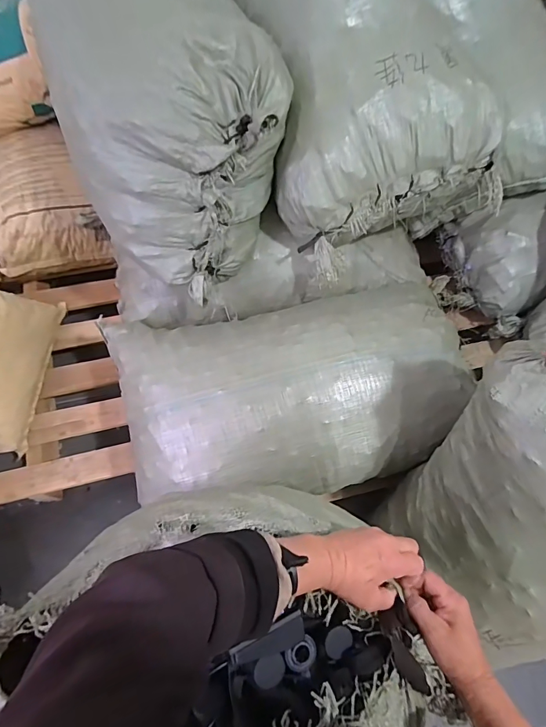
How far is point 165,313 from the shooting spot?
102.4cm

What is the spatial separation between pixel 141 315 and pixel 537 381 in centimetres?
86.3

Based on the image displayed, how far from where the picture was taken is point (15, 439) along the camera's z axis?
1106 mm

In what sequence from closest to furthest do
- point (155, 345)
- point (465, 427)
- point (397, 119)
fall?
point (465, 427)
point (397, 119)
point (155, 345)

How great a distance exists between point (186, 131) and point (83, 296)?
0.892m

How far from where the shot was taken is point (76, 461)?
1.125m

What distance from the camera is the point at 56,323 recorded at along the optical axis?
1.323 meters

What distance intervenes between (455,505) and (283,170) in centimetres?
72.6

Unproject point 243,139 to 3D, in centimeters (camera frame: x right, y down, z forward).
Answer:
(-4.9, -38.1, 71.3)

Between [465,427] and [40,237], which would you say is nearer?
[465,427]

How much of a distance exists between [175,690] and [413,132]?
0.889 m

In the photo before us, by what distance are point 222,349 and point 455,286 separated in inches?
33.18

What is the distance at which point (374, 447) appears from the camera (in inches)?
32.29

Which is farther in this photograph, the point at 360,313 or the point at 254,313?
the point at 254,313

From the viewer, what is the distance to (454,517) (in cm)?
64.4

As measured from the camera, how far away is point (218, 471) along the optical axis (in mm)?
794

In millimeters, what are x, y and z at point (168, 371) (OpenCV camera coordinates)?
(-216, 21, 846)

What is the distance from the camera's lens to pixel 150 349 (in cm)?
89.0

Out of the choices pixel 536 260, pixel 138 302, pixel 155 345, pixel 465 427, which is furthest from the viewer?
pixel 536 260

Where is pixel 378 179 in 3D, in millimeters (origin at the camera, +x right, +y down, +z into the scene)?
(215, -368, 815)

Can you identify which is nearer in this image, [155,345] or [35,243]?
[155,345]

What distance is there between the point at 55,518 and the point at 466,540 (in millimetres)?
1131

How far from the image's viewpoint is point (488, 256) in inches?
45.12
